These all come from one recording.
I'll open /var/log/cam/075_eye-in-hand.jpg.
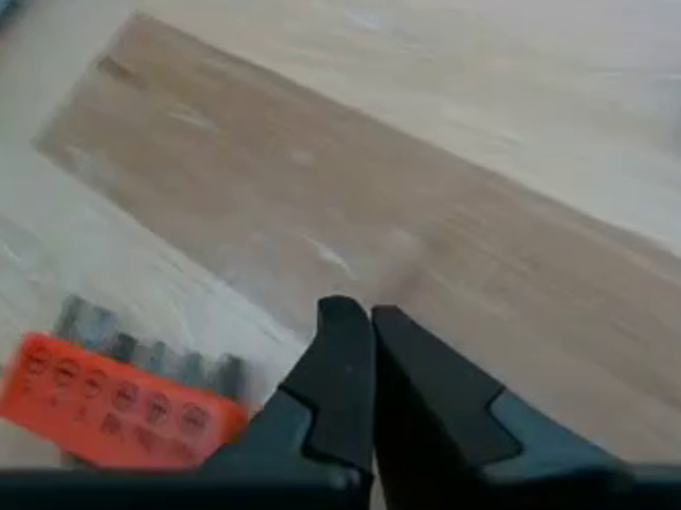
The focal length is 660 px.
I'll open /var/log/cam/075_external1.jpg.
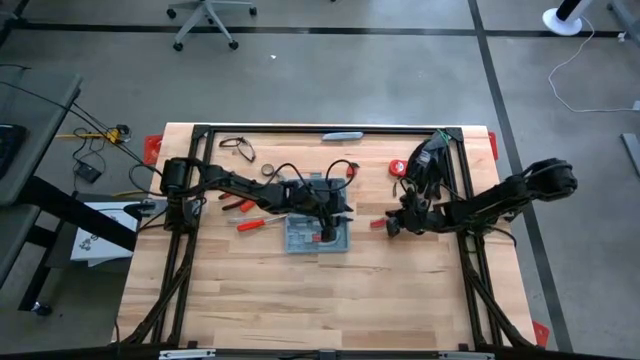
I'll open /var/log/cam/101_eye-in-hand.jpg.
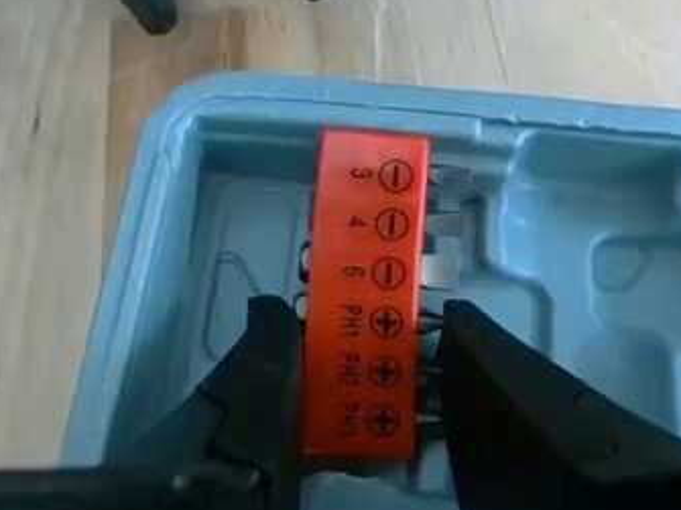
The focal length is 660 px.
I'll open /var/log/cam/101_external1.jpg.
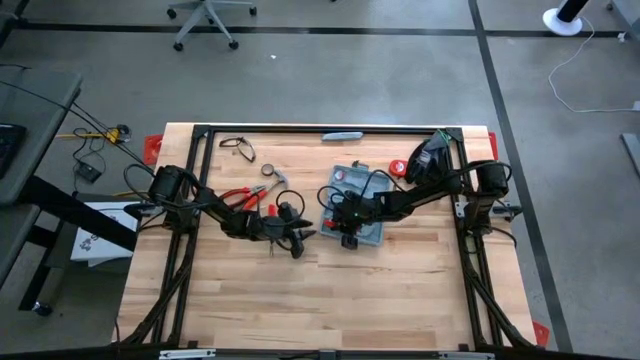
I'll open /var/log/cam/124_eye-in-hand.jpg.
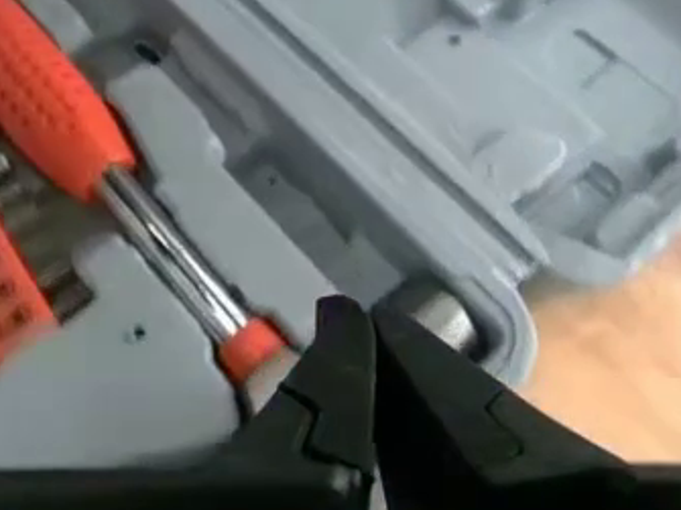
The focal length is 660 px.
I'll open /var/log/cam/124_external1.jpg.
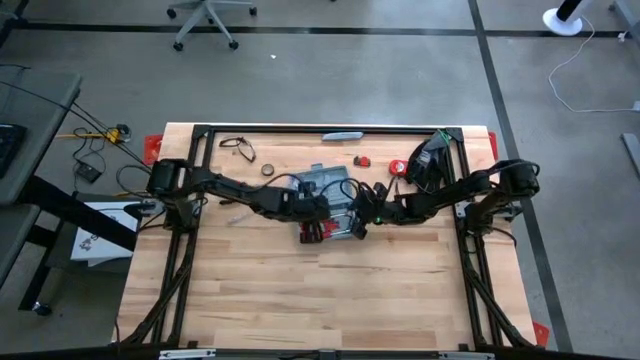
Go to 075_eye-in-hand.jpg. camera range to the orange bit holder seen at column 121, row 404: 117mm
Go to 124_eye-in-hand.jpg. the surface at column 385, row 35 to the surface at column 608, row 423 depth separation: 31mm
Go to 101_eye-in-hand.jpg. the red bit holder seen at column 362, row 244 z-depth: 107mm
